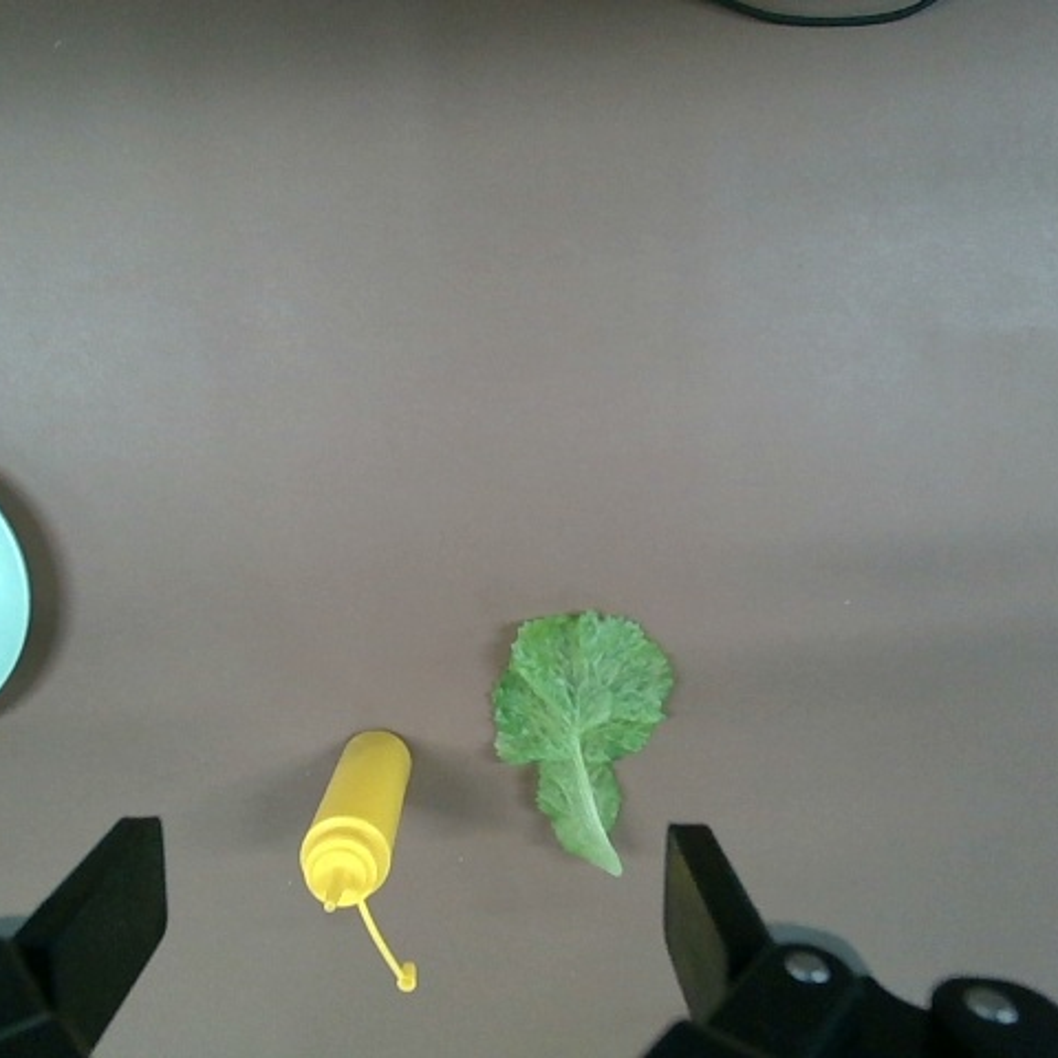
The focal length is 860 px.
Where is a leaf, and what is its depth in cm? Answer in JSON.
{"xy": [585, 688], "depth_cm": 55.1}
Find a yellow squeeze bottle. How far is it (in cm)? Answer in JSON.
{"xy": [349, 843], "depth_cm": 43.3}
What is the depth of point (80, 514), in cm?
55.9
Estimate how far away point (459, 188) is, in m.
0.527
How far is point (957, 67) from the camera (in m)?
0.514
